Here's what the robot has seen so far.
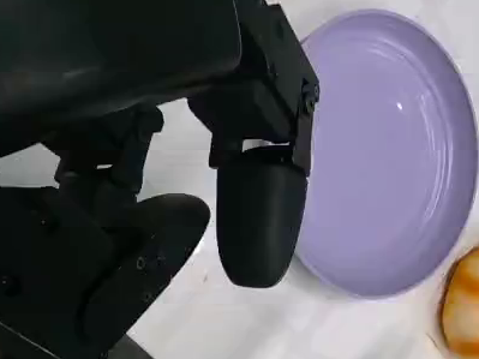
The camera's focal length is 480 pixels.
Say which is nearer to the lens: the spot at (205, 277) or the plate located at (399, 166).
The spot at (205, 277).
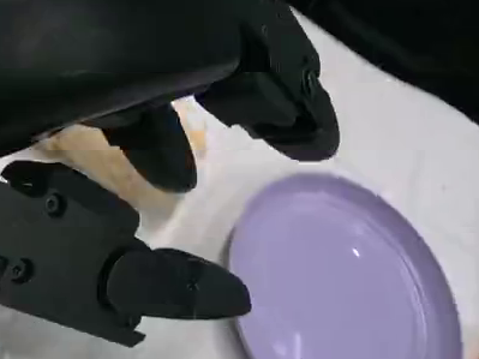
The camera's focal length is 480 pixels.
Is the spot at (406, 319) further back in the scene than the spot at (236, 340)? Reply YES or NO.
YES.
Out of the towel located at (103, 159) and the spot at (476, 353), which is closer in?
The towel located at (103, 159).
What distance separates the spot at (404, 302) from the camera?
0.368 meters.
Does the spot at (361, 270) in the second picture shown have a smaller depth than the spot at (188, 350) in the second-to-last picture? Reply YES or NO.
NO.
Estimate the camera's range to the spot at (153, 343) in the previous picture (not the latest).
0.270 meters.
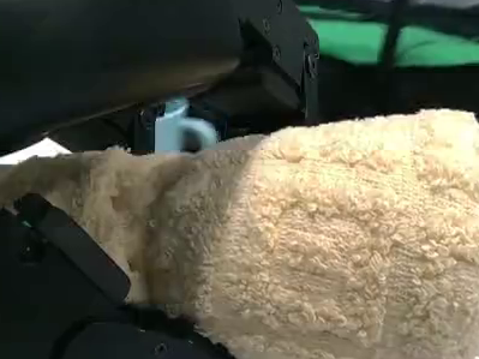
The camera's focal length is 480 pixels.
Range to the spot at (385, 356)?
0.088 meters.
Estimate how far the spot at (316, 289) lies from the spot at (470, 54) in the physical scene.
0.692 meters.
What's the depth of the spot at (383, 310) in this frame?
0.086 meters.
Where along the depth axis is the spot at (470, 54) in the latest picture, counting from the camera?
0.671 meters.
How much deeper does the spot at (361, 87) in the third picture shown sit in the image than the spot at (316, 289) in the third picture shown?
0.597 meters.
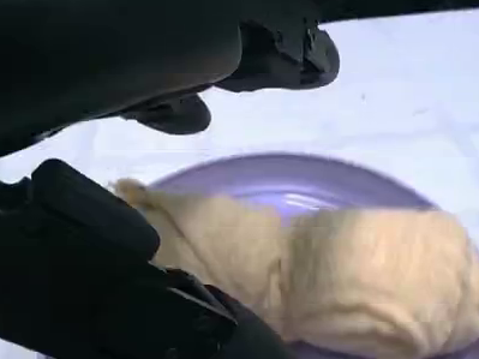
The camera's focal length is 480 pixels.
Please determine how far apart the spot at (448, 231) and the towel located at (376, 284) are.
0.038 meters.
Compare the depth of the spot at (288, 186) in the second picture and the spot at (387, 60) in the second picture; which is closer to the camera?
The spot at (288, 186) in the second picture.
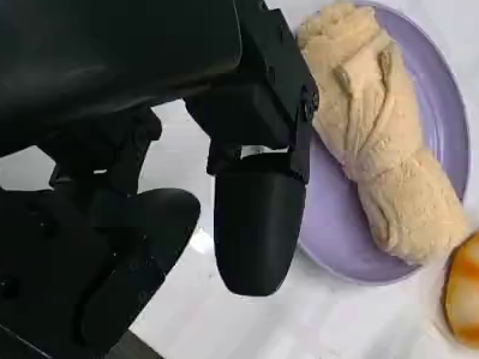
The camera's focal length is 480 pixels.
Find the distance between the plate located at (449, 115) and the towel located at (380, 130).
0.118 meters.
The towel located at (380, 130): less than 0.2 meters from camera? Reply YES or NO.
NO.
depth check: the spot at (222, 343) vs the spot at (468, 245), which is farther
The spot at (468, 245).
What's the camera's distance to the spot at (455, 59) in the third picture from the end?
0.650 meters.
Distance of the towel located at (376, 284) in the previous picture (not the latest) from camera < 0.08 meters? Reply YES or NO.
NO.
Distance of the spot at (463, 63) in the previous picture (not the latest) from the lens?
0.403 meters.
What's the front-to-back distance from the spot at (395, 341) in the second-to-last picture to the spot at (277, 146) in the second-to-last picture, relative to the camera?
0.167 meters.
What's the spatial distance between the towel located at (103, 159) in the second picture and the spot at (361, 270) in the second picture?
0.210 meters.
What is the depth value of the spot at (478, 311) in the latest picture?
0.369 meters.
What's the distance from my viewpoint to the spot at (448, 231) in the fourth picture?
0.181 meters.
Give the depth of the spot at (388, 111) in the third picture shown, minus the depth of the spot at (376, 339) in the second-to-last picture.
0.511 meters.
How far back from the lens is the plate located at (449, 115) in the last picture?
0.375 meters.
